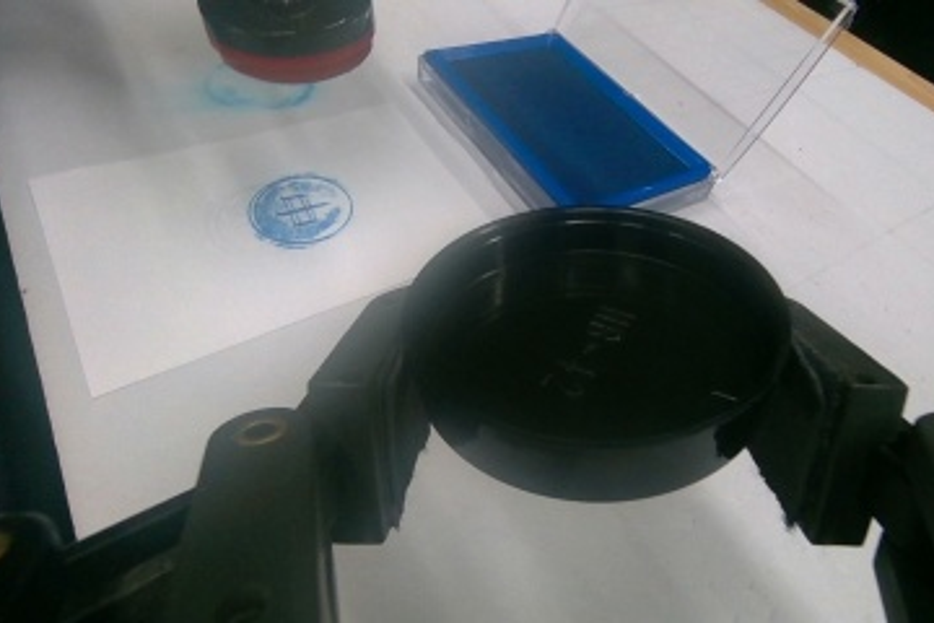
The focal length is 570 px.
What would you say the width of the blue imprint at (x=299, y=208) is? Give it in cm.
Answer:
3.7cm
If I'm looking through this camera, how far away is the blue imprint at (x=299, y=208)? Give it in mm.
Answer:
223mm
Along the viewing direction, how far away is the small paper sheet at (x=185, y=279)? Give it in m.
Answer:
0.194m
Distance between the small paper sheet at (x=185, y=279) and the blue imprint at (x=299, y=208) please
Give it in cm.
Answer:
5.0cm
